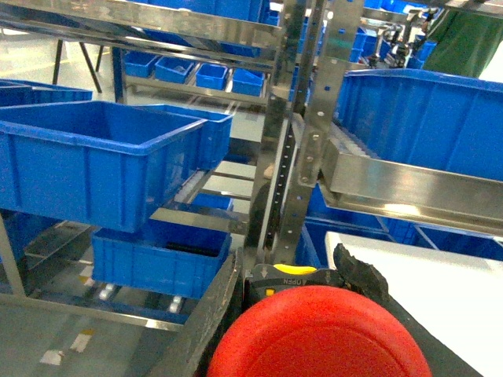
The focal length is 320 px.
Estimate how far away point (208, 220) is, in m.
0.756
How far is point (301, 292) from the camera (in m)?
0.070
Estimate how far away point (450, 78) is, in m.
0.486
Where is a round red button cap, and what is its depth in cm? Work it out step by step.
Pixel: (318, 334)
Opposite edges: (227, 331), (408, 331)
Span in pixels = 408 − 227 = 181 px
Physical span ≈ 3.7 cm
Distance = focal length × physical span / span in pixels = 320 × 3.7 / 181 = 6.5 cm
